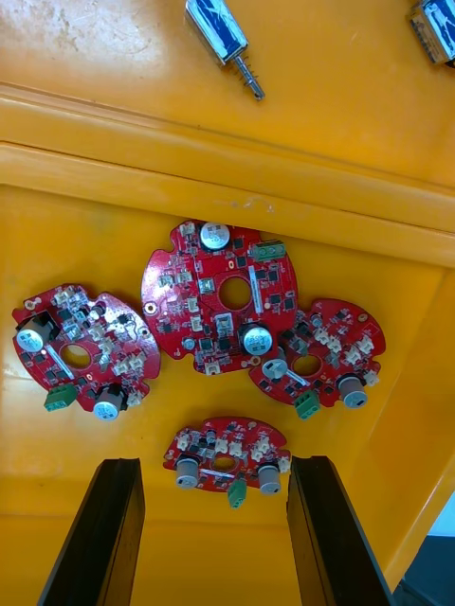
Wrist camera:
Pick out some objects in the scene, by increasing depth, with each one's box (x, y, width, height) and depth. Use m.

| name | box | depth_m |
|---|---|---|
| red circuit board | [141, 221, 157, 154] | 0.217 |
| red circuit board | [12, 284, 148, 128] | 0.229 |
| red circuit board | [249, 299, 137, 108] | 0.243 |
| red circuit board | [163, 417, 128, 75] | 0.271 |

